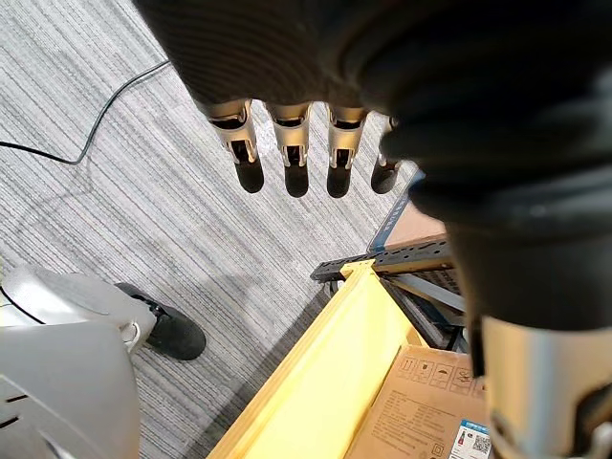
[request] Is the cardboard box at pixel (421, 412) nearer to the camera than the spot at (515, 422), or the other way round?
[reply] spot at (515, 422)
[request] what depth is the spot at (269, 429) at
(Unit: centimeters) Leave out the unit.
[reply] 37.4
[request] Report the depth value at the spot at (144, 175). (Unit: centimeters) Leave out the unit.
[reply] 55.0
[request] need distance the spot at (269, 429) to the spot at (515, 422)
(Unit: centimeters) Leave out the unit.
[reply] 39.0
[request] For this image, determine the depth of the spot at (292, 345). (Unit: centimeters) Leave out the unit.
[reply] 64.5
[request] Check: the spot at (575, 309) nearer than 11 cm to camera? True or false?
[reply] true
